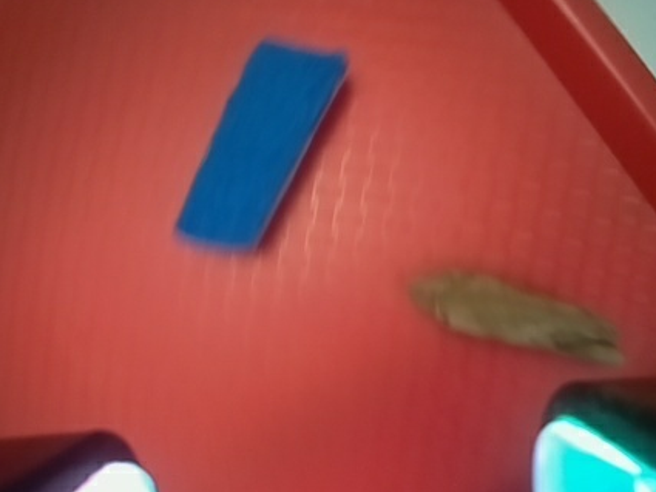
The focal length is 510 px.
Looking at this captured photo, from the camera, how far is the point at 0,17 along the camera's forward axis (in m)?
0.200

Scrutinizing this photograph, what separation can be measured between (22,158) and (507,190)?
18.0 centimetres

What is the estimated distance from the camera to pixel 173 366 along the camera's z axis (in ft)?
0.600

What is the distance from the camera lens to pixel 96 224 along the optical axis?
190mm

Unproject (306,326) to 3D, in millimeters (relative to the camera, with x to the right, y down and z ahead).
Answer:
(-8, 28, 178)

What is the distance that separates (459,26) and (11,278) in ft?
0.621

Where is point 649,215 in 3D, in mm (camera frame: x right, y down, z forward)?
(109, -11, 167)

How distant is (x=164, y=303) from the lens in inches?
7.28

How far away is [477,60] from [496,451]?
0.444 feet

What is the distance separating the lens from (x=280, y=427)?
0.177 metres

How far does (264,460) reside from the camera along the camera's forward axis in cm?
17.7

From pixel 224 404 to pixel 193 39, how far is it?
13.3 centimetres

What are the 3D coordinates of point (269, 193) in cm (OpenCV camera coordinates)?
(-2.0, -1.8, 17.3)

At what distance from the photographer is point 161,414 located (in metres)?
0.182

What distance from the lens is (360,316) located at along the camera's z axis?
0.579 feet

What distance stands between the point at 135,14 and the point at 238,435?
0.160 m

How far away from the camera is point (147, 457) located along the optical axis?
0.182 m

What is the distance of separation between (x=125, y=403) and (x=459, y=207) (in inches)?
5.49
